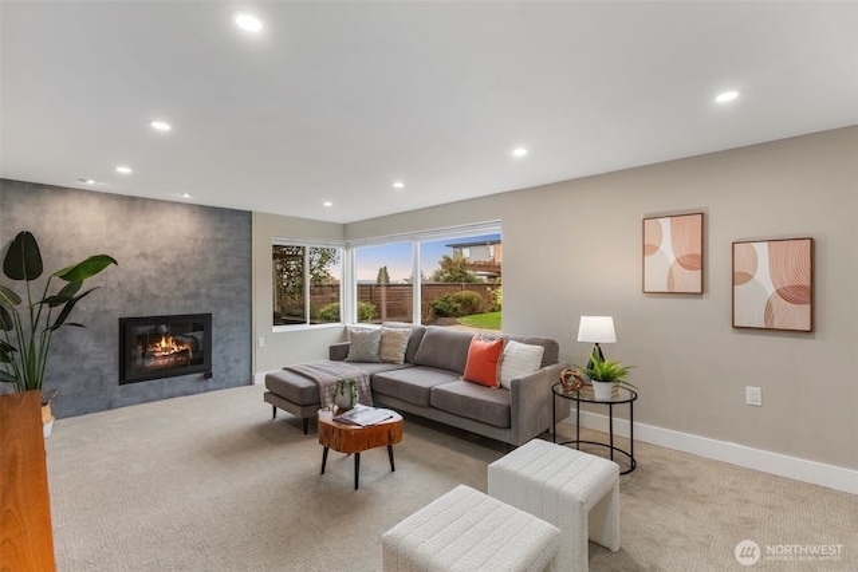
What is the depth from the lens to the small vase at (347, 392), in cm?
295.5
